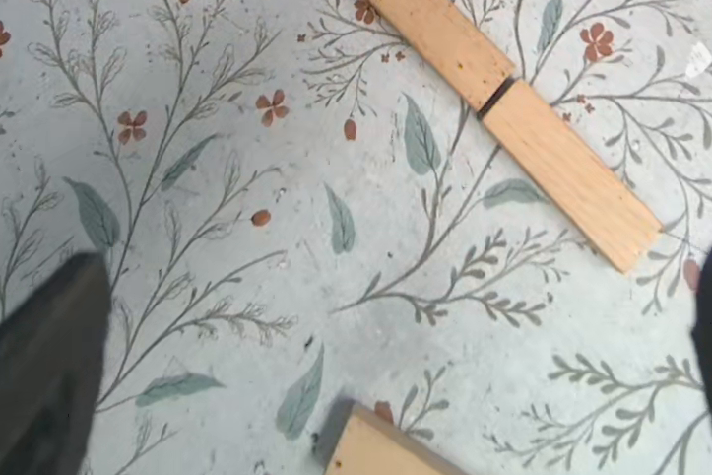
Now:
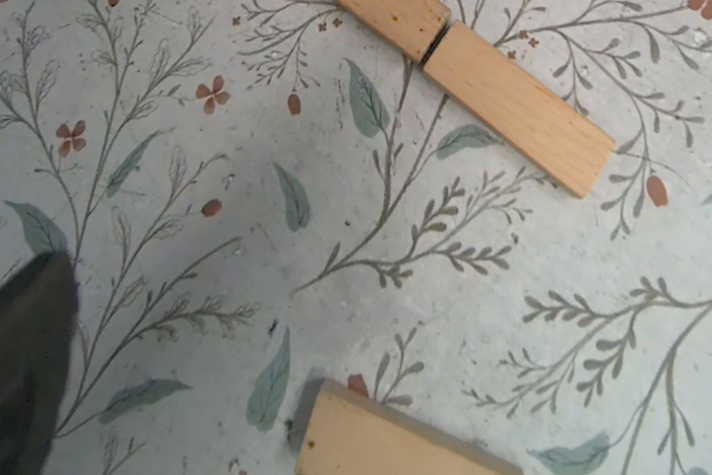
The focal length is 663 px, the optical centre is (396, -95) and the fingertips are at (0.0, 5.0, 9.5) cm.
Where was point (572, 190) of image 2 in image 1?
[613, 262]
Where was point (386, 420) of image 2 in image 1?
[409, 451]
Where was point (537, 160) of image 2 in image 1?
[581, 226]
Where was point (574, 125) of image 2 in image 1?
[623, 200]
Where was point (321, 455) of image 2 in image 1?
out of view
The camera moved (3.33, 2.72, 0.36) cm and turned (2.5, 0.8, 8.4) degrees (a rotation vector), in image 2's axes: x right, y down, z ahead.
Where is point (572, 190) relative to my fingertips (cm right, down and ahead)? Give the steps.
Match in image 1: (613, 262)
Lens distortion: small
With the camera's turn undone = (613, 262) rotated by (-2.5, -0.8, -8.4) degrees = (661, 262)
Disparity in x = 661 - 572 = 89 px
Pixels from centre = 661 - 396 = 265 px
Depth = (focal length · move right - pixels from centre · move ahead) / disparity = (663 · 3.33 - 265 · 0.36) / 89 = (2207.79 - 95.4) / 89 = 2112.39 / 89 = 23.7 cm
Right of the camera ≈ 6.3 cm
Down from the camera ≈ 9.5 cm
From the fingertips = (right, down, depth) - fingertips = (6.3, 9.5, 23.7) - (0.0, 5.0, 9.5) = (6.3, 4.5, 14.2) cm
Would closing now pinch that exact spot? no
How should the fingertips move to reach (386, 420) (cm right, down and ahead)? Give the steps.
Match in image 1: (409, 451)
Lens distortion: small
With the camera's turn undone = (409, 451) rotated by (-2.5, -0.8, -8.4) degrees = (485, 493)
Disparity in x = 485 - 386 = 99 px
Pixels from centre = 485 - 396 = 89 px
Depth = (focal length · move right - pixels from centre · move ahead) / disparity = (663 · 3.33 - 89 · 0.36) / 99 = (2207.79 - 32.04) / 99 = 2175.75 / 99 = 22.0 cm
Right of the camera ≈ -0.3 cm
Down from the camera ≈ 16.0 cm
From the fingertips = (right, down, depth) - fingertips = (-0.3, 16.0, 22.0) - (0.0, 5.0, 9.5) = (-0.3, 11.0, 12.5) cm
Would closing now pinch that exact spot? no
